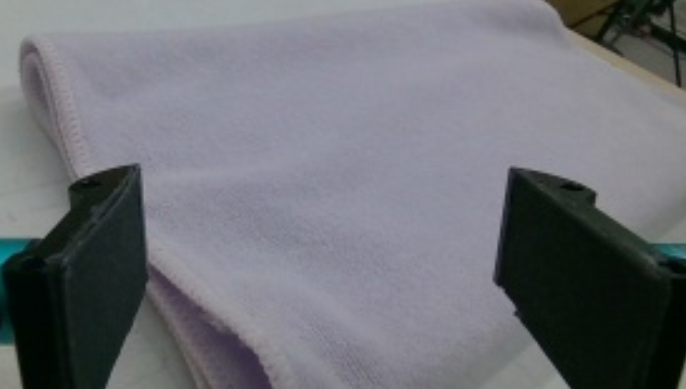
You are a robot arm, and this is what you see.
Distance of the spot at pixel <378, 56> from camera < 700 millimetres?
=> Yes.
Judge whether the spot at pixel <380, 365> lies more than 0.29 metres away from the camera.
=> No.
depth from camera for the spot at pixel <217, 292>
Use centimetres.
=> 12.3 centimetres.
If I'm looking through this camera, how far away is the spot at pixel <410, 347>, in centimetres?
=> 15.4 centimetres.
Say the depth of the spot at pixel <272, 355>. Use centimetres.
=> 9.7 centimetres.
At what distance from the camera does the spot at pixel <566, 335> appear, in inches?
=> 3.4 inches.
